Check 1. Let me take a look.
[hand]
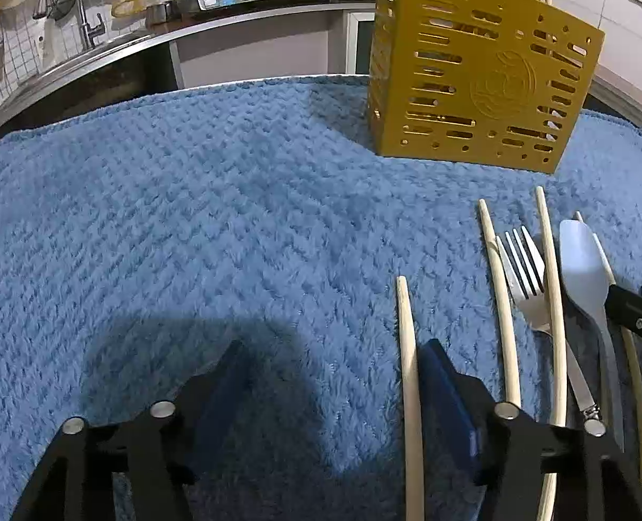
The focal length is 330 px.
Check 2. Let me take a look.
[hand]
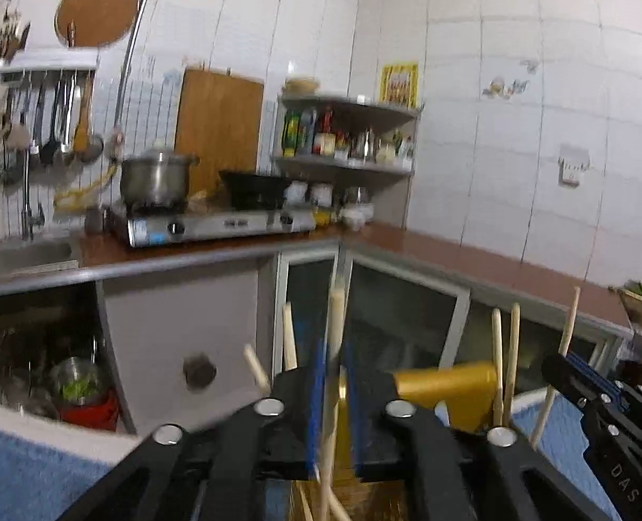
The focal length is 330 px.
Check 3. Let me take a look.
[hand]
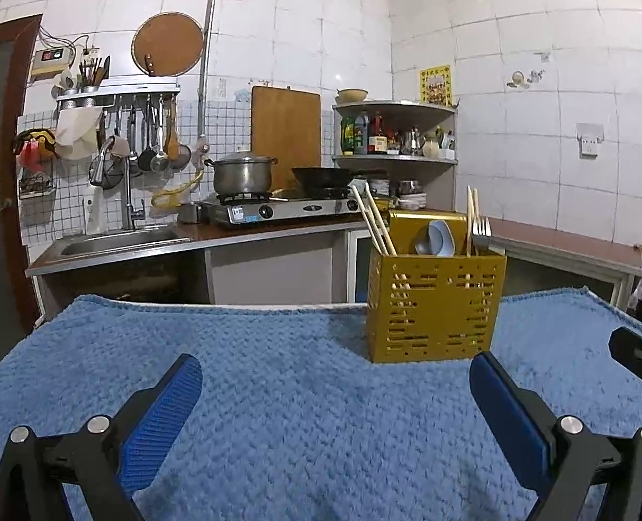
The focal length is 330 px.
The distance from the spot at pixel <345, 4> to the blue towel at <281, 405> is 2355 mm.
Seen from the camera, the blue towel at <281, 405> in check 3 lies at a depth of 289 mm.
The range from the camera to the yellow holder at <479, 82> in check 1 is 163 mm.
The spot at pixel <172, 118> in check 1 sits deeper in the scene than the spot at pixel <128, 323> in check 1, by 127 mm.
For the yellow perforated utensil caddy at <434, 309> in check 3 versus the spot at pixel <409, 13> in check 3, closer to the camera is the yellow perforated utensil caddy at <434, 309> in check 3.
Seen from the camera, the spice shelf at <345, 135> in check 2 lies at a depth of 1654 mm.
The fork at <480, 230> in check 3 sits 382 mm from the camera.
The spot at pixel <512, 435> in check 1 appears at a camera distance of 58 mm.
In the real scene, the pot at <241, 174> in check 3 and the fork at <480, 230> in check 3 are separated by 1035 mm, point to point.
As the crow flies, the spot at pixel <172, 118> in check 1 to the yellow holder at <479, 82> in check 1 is 251 mm.
